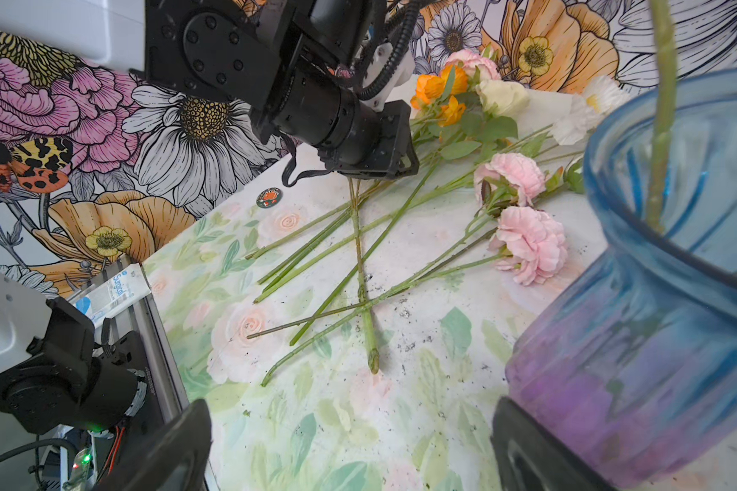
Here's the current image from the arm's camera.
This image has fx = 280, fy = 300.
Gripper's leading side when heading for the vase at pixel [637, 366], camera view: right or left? right
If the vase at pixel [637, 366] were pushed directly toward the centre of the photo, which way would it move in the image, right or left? left
